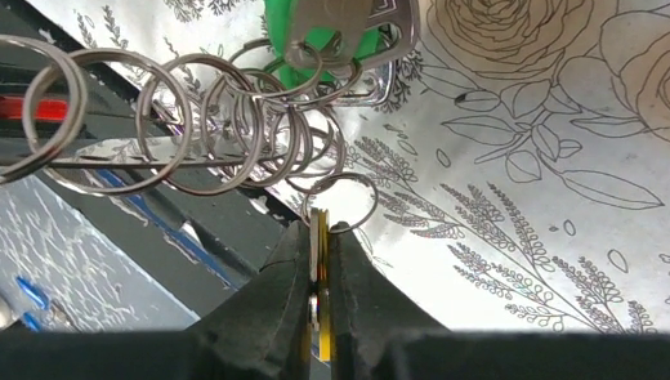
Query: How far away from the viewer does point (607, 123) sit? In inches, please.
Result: 4.5
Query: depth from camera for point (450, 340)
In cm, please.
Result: 3.3
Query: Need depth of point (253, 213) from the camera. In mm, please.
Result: 211
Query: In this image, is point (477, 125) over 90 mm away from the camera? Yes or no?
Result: yes
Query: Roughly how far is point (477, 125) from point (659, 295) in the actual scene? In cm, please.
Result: 5.8
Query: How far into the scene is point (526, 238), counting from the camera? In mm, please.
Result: 145
